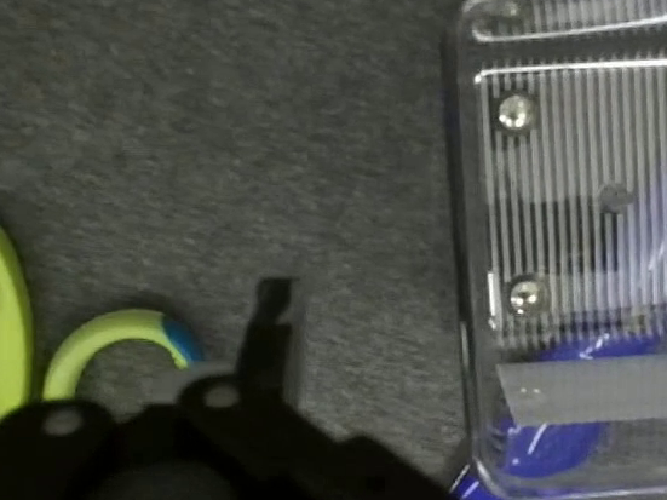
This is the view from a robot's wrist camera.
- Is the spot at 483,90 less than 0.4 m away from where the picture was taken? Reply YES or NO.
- YES
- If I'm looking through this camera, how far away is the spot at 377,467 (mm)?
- 94 mm
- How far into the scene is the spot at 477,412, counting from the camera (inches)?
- 9.9 in
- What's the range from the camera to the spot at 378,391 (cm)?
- 25.8 cm
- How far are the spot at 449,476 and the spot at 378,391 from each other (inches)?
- 1.5 in
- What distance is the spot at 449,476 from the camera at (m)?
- 0.272 m
